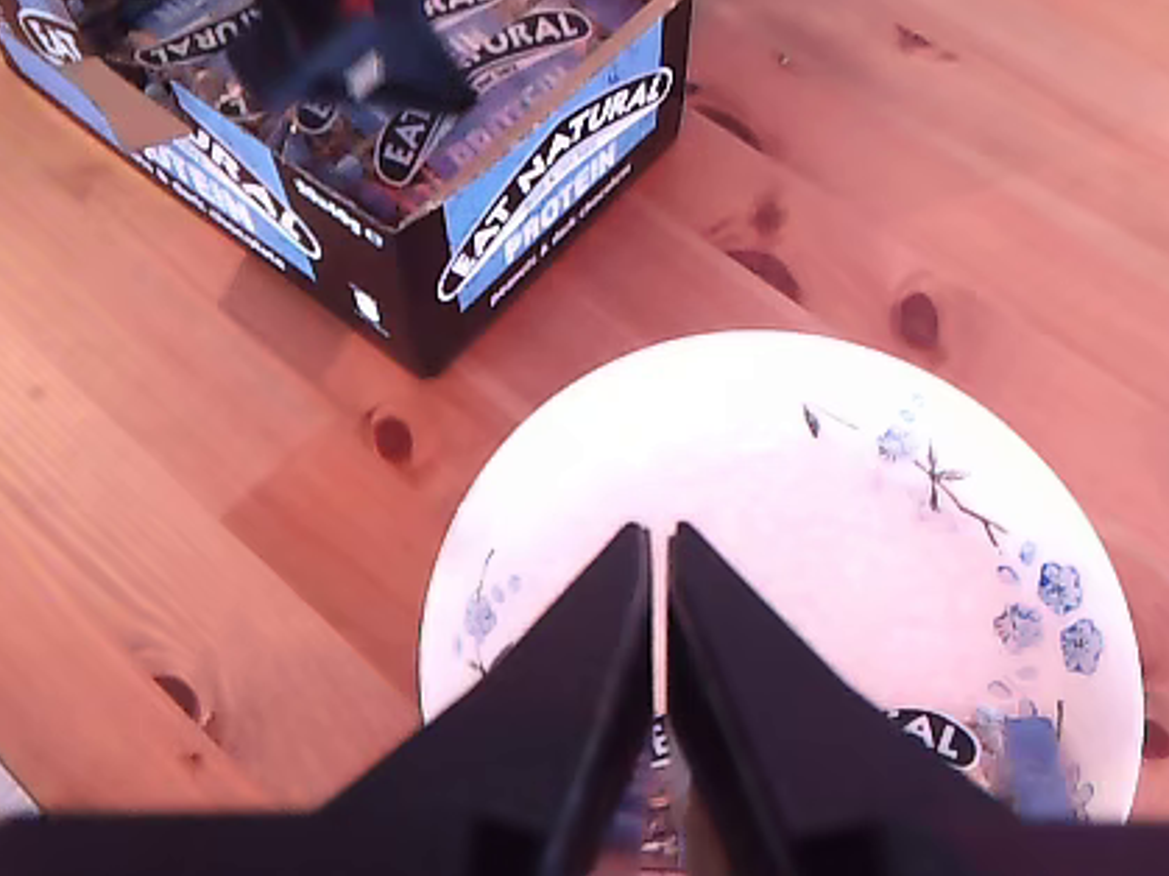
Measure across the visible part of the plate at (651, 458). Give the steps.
Real span ≈ 18.7 cm
Edges: (465, 501), (1128, 609)
Apparent span = sqrt((1128 - 465)^2 + (609 - 501)^2) = 672 px
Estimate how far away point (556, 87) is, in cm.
37.8
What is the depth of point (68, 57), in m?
0.42
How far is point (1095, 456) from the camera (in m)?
0.42
